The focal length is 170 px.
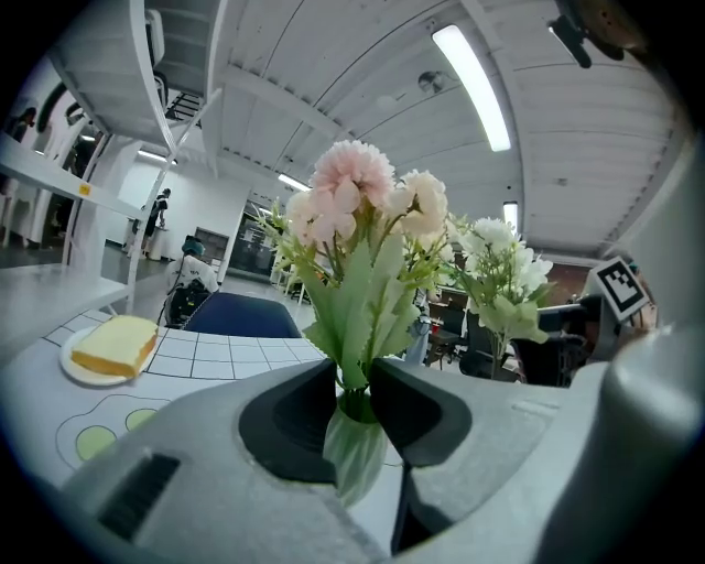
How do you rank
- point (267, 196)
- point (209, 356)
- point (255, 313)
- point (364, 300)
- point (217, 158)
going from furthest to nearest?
point (267, 196) > point (217, 158) > point (255, 313) > point (209, 356) > point (364, 300)

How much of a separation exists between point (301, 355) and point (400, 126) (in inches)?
96.45

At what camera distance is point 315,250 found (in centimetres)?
10.1

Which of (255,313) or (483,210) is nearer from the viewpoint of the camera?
(255,313)

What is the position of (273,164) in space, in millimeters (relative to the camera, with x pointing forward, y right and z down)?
(2887, -1659, -2362)

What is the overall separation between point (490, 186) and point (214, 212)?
578.1cm

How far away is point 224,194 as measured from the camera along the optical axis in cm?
333.3

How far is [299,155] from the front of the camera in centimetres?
252.7

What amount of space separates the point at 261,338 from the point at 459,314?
10.049 feet

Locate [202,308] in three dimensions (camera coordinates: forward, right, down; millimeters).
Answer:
(391, -450, 94)

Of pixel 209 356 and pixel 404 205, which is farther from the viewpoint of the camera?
pixel 209 356

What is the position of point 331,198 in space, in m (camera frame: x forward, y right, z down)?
(0.098, -0.014, -0.049)

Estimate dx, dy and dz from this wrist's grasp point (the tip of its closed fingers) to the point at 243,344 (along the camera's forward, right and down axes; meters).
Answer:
(0.215, -0.257, 0.099)

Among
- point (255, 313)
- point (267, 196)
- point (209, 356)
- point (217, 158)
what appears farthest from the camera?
point (267, 196)

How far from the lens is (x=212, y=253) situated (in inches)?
136.42

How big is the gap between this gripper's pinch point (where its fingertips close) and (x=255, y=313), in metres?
0.53

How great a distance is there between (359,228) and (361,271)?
2.8 cm

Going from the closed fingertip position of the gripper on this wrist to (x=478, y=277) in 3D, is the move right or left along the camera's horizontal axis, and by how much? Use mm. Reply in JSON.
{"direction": "right", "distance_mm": 183}

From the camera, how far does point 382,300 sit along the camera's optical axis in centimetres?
9.7

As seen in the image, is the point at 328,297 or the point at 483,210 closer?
the point at 328,297

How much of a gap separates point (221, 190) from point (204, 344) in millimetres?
4862

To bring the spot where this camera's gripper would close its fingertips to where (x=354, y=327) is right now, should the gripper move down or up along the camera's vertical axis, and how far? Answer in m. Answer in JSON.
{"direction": "up", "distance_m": 0.025}

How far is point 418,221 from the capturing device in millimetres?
103

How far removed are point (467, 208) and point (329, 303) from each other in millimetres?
3719

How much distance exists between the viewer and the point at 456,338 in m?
1.78

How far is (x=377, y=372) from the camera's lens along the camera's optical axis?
89mm

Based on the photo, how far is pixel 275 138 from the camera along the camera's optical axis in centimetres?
212.4
